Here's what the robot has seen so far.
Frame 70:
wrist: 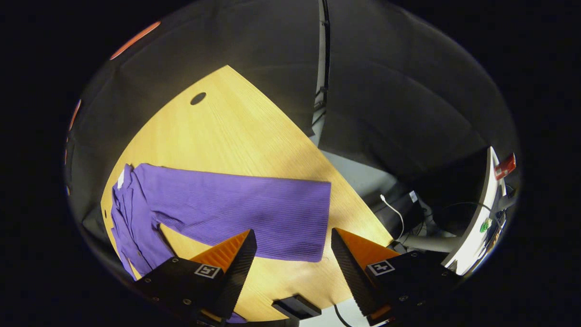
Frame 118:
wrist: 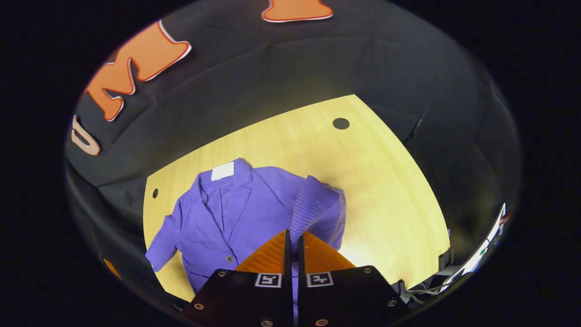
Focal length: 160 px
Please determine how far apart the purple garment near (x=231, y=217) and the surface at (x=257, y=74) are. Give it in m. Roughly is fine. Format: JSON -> {"answer_m": 0.42}
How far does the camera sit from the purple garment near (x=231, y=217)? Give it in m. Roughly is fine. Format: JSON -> {"answer_m": 0.36}
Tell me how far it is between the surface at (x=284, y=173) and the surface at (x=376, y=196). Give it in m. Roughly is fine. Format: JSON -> {"answer_m": 0.24}
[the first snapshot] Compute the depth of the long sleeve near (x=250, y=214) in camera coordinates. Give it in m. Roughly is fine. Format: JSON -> {"answer_m": 0.21}
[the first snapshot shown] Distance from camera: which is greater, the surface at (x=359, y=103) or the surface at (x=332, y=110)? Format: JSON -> {"answer": "surface at (x=332, y=110)"}
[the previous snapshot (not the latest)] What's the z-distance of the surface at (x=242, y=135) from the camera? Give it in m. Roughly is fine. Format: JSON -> {"answer_m": 0.27}
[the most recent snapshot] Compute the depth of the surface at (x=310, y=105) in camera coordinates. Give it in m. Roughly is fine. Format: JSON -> {"answer_m": 0.53}
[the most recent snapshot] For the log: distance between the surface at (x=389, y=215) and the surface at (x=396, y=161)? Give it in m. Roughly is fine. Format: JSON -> {"answer_m": 0.17}
